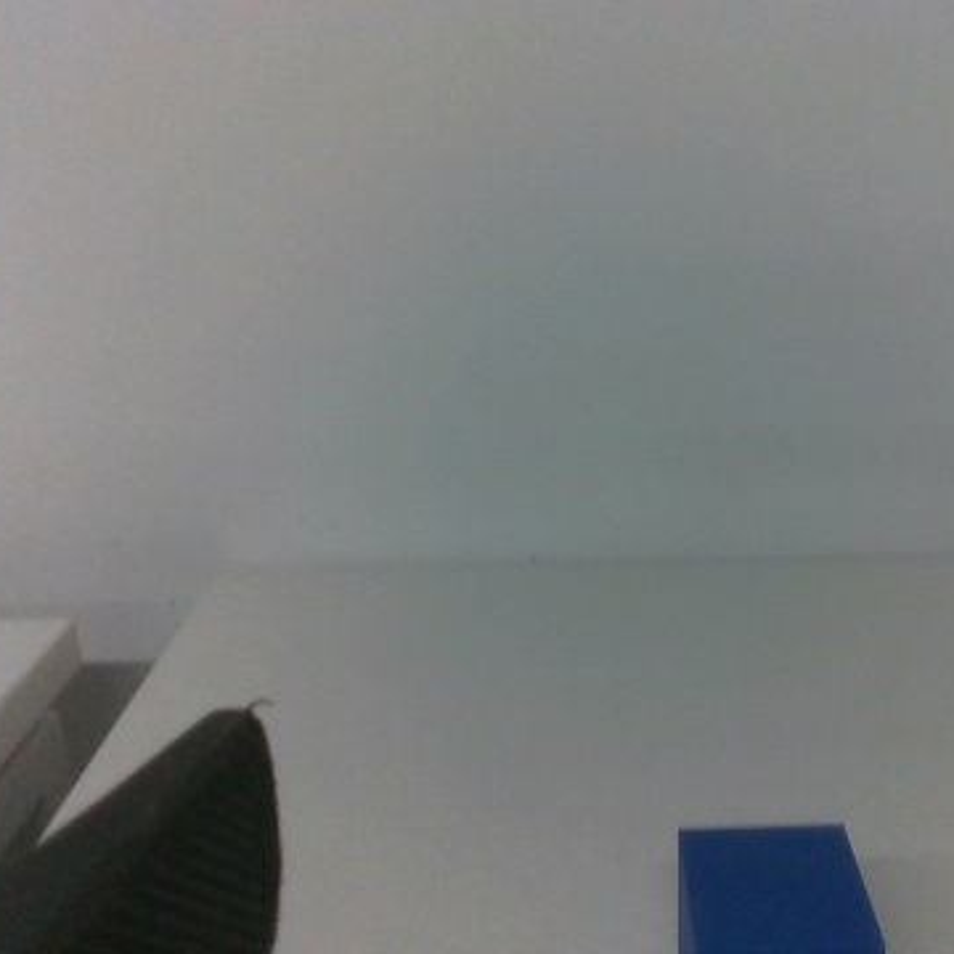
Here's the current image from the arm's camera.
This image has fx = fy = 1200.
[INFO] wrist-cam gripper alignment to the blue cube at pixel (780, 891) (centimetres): right by 5 and down by 16
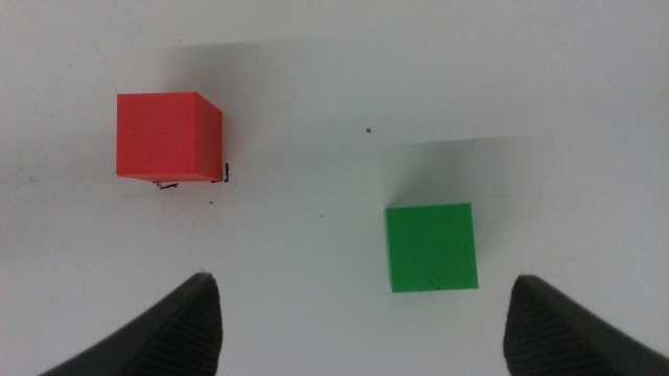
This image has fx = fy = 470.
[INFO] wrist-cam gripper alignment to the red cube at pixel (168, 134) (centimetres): left by 10 and up by 1
